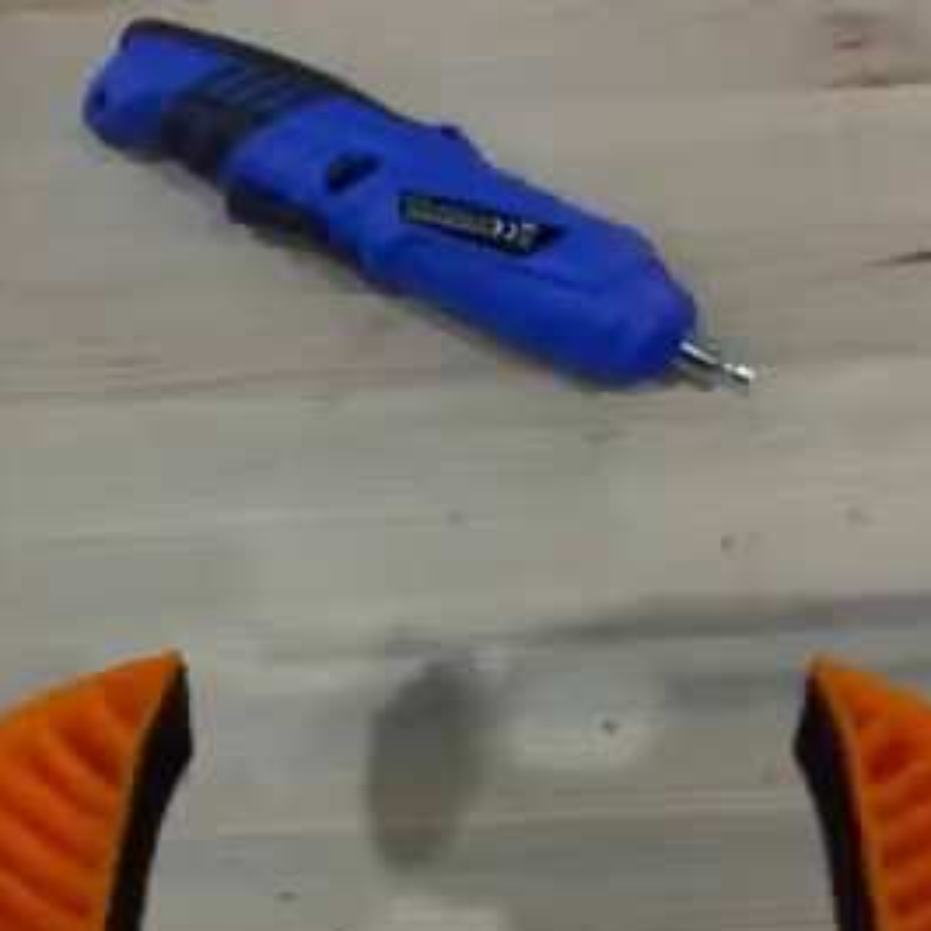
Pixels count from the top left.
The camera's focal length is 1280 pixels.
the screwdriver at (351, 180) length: 20.8 cm
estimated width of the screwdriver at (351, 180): 5.3 cm
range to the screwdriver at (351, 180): 39.7 cm
